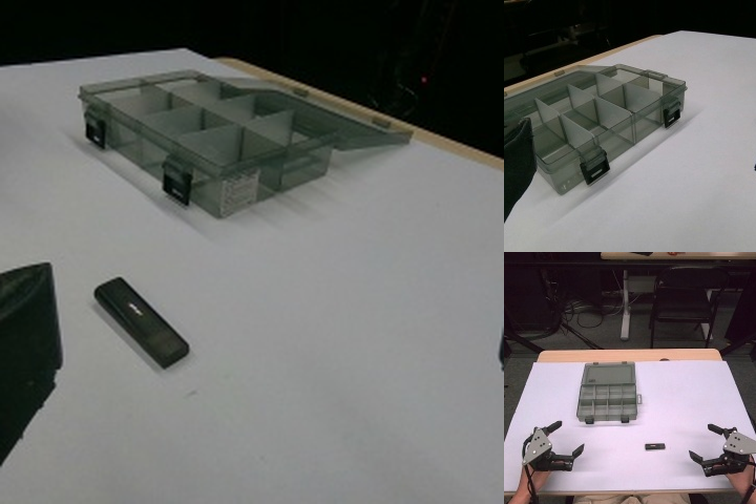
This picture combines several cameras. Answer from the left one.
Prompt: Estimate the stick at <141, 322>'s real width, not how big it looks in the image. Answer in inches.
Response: 0.7 in

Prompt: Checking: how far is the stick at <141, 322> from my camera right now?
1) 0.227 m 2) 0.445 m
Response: 1

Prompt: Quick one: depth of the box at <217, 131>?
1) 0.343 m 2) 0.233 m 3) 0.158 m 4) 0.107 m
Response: 1

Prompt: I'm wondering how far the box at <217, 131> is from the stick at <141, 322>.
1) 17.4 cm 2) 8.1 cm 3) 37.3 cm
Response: 1

